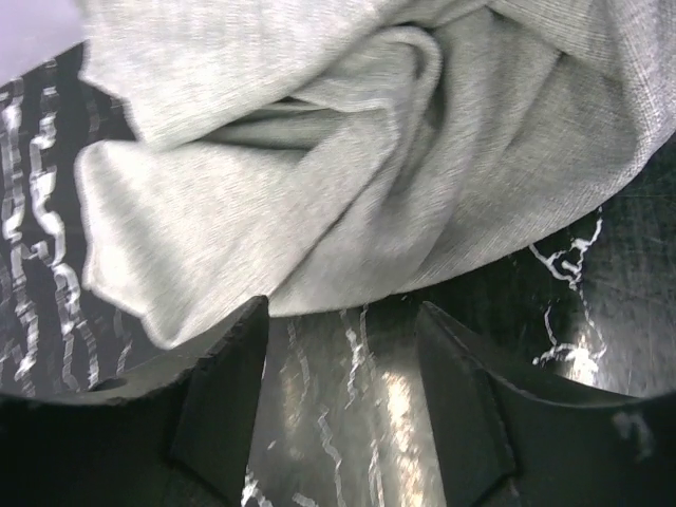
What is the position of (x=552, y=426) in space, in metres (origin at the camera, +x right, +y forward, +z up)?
(0.026, 0.051, -0.021)

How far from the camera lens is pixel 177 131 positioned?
0.169m

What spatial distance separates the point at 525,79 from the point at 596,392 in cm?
11.2

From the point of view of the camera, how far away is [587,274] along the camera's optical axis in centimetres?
14.1

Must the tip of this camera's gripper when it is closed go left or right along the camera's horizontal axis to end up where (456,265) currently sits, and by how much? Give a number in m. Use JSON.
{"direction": "right", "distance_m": 0.046}

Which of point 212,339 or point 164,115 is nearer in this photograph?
point 212,339

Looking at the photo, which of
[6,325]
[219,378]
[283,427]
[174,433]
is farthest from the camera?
[6,325]

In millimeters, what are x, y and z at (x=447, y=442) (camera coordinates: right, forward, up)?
(27, 104, -46)

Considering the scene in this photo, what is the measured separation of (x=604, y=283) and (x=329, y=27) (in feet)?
0.404

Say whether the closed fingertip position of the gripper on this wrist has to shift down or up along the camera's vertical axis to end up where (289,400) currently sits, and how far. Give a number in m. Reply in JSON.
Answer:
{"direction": "down", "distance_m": 0.048}

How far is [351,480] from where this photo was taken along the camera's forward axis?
18.1 cm

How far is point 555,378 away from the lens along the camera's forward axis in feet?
0.268

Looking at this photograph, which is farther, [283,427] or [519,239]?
[283,427]

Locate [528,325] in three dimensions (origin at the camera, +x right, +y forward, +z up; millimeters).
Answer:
(68, 150, -25)

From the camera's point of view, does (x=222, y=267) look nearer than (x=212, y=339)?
No

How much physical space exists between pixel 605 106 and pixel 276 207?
0.121 m

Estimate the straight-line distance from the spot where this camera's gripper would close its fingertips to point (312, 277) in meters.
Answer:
0.020

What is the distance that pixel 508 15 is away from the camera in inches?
5.47

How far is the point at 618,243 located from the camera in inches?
5.42

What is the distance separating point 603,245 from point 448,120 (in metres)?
0.068

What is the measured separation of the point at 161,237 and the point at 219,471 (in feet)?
0.443

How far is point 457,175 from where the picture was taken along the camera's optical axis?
138 millimetres

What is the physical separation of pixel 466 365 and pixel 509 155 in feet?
0.307

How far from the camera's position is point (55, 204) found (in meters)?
0.269

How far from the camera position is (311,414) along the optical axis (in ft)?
0.621

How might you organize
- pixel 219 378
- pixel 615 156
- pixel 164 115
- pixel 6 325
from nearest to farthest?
pixel 219 378
pixel 615 156
pixel 164 115
pixel 6 325

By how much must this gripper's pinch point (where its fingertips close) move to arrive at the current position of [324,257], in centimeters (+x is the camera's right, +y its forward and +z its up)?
(-0.5, 0.5, 2.0)
